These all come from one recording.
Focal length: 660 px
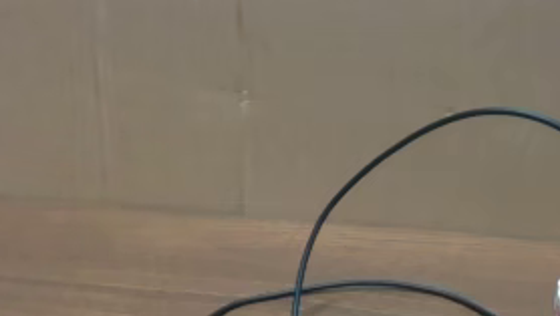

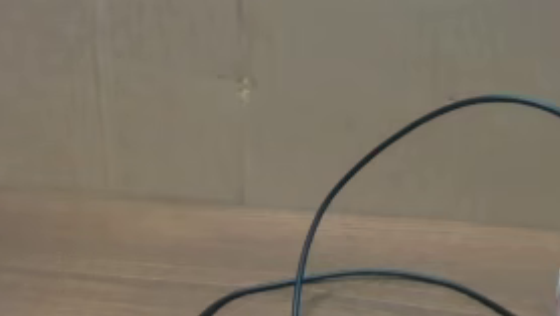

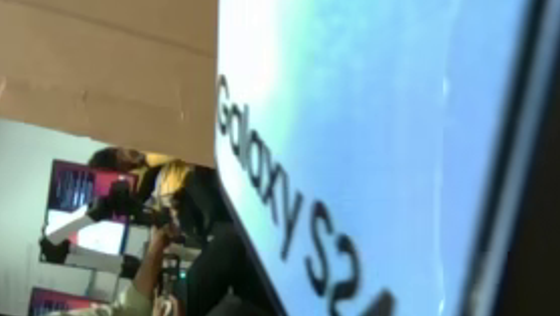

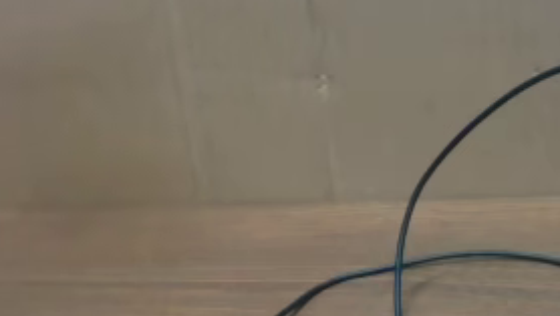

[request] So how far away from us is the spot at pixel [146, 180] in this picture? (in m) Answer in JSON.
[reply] {"answer_m": 0.721}
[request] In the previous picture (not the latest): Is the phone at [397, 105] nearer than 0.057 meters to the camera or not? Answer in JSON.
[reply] {"answer": true}
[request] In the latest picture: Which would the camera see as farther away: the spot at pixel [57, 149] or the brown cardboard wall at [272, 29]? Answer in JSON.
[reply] {"answer": "spot at pixel [57, 149]"}
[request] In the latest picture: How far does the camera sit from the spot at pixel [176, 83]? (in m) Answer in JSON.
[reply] {"answer_m": 0.673}
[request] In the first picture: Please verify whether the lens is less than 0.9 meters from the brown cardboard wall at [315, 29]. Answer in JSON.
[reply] {"answer": true}
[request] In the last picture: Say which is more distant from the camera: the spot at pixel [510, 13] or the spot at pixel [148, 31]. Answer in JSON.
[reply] {"answer": "spot at pixel [148, 31]"}
